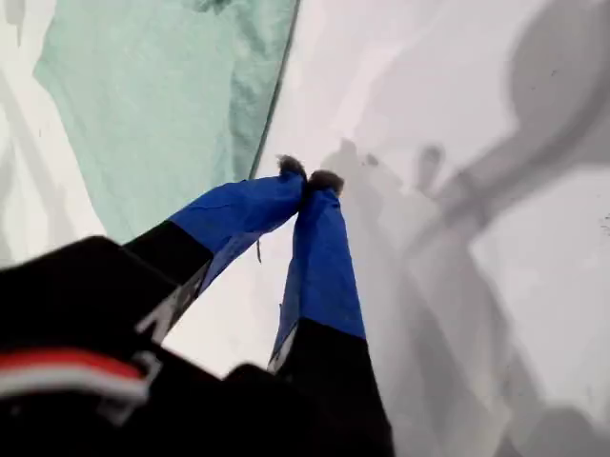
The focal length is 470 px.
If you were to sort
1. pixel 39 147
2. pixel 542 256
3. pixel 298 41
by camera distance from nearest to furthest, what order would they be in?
pixel 542 256 < pixel 298 41 < pixel 39 147

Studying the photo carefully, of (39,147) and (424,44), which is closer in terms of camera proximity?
(424,44)

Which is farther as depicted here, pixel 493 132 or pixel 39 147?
pixel 39 147

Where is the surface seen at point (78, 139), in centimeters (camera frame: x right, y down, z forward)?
(-19.3, -7.7, 40.6)

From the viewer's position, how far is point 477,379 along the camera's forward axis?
7.36 inches

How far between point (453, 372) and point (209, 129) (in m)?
0.192

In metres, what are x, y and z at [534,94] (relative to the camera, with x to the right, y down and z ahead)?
(0.083, -0.048, 0.170)

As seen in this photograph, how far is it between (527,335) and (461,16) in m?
0.125

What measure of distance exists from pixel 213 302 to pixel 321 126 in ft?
0.455

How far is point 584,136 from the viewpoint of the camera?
0.524 feet

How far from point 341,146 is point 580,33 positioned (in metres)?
0.103

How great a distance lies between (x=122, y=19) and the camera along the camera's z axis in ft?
1.123

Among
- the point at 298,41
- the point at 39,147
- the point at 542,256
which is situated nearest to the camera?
the point at 542,256

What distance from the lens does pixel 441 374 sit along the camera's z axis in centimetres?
19.7

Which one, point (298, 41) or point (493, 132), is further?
point (298, 41)

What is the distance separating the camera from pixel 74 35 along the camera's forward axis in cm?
40.0

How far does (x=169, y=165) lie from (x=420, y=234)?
18.8 centimetres

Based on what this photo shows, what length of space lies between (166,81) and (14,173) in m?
0.323

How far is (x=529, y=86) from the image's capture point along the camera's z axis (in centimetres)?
17.1

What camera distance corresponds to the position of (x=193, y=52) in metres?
0.287

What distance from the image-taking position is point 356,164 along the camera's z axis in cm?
21.9

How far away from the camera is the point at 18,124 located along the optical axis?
511mm

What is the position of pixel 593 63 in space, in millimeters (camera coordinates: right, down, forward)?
(97, -55, 158)
